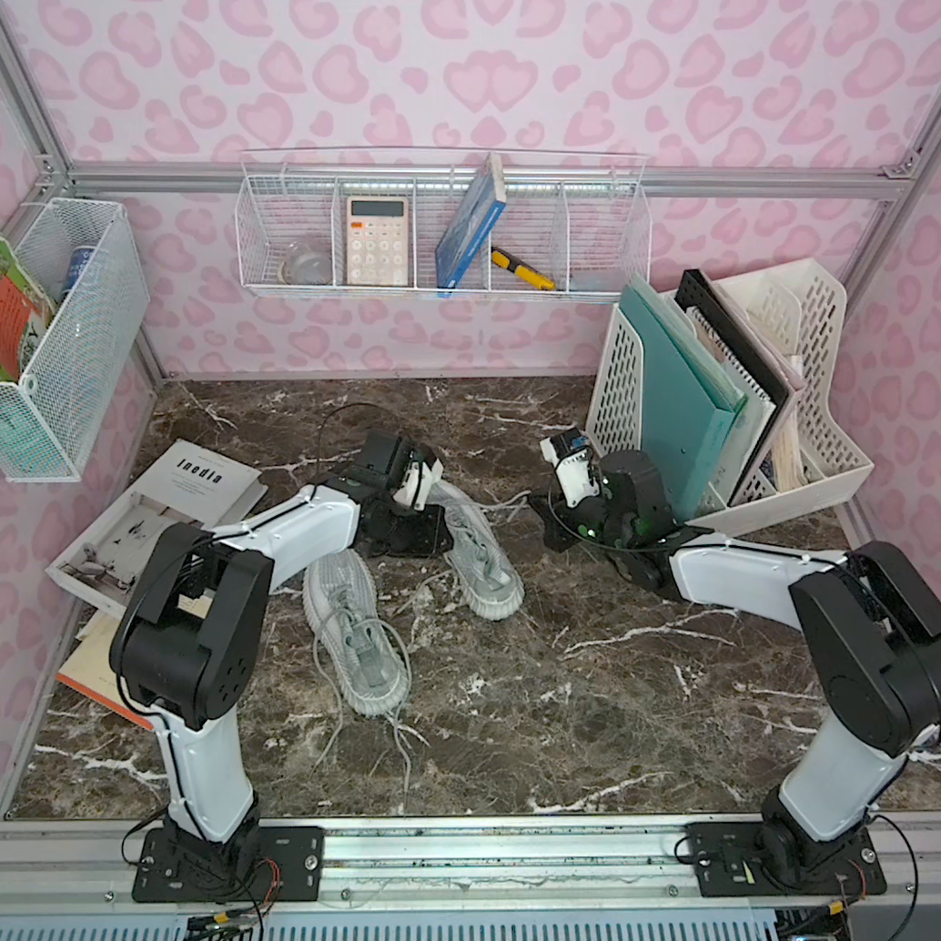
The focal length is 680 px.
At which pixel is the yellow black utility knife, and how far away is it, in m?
(530, 273), 0.992 m
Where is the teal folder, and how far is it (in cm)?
(693, 403), 78.5 cm
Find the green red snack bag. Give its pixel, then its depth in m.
(0, 307), 0.766 m
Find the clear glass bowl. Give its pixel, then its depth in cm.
(308, 268), 94.6 cm
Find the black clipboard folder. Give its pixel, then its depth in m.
(696, 291), 0.910 m
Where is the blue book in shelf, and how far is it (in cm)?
(478, 212), 89.3 cm
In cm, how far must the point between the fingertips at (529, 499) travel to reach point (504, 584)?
12.2
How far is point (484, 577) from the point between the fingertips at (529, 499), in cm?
12.5
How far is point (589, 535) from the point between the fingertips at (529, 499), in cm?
13.4
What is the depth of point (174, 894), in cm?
73.0
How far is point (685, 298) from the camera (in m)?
0.94
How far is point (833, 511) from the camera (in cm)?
104.6
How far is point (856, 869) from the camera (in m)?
0.74
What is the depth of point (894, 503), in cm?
105.4
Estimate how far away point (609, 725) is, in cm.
84.7
